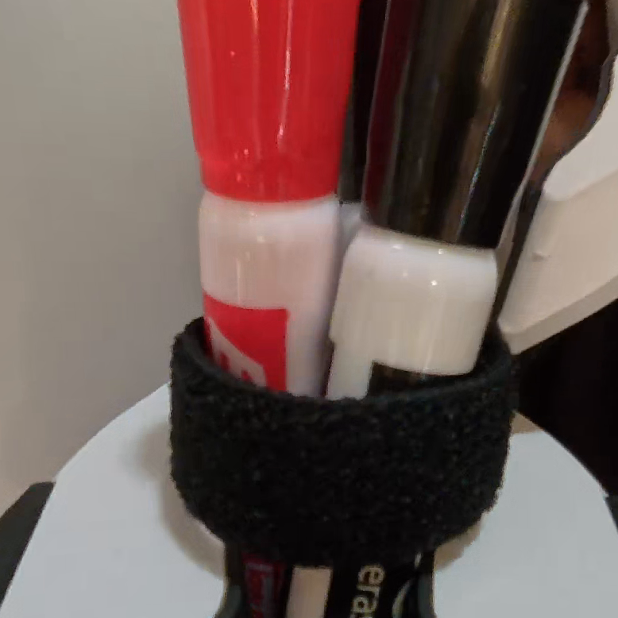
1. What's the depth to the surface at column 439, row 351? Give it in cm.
6.5 centimeters
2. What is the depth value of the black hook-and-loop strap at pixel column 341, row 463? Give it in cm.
6.4 centimeters
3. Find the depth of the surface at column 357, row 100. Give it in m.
0.073 meters
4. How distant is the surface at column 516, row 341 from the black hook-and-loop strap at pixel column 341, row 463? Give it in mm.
43 millimeters
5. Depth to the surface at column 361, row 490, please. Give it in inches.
2.6 inches
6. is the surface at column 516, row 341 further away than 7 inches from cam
No
